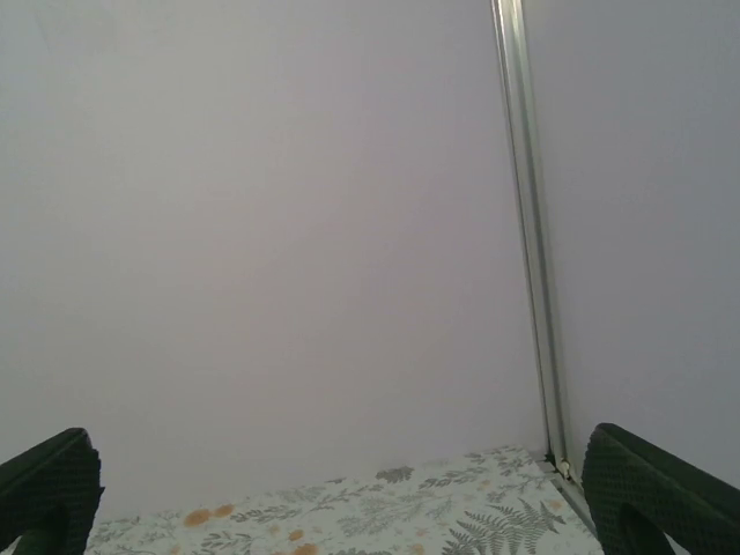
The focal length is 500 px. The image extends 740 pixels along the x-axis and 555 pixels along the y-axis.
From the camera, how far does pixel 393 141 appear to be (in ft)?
2.195

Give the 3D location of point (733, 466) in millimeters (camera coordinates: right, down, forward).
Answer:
(287, 150, 409)

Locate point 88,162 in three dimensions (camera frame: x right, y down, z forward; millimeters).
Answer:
(-376, -153, 634)

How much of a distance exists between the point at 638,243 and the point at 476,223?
0.245 m

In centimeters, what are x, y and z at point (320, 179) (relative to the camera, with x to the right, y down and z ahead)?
(-6.7, -13.2, 66.8)

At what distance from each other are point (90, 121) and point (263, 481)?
56.8cm

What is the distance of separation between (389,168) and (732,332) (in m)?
0.422

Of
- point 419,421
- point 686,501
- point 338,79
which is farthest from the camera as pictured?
point 419,421

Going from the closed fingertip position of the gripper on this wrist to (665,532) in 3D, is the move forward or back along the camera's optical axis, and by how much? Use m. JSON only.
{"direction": "back", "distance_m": 0.020}

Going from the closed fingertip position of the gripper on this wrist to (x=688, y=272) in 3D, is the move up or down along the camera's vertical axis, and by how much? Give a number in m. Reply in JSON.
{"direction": "up", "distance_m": 0.039}

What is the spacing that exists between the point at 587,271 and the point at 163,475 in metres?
0.659

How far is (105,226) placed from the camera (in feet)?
2.137

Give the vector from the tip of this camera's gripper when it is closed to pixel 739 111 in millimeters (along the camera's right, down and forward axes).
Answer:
(250, -145, 252)

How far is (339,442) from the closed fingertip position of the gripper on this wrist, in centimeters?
68.6

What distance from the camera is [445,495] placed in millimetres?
681

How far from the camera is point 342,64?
645 mm

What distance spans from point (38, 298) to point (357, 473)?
1.740 ft

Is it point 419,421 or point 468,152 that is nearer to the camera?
point 468,152

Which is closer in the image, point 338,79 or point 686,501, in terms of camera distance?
point 686,501

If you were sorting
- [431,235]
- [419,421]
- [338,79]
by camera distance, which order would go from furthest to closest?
[419,421], [431,235], [338,79]

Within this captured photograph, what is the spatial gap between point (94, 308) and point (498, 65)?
64.4 cm

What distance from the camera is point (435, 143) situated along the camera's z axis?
676 millimetres

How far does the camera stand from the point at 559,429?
748mm

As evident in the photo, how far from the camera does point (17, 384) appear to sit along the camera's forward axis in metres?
0.681

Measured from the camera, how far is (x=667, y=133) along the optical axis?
0.418 m

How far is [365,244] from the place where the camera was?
2.266ft

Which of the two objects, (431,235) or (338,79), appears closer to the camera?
(338,79)
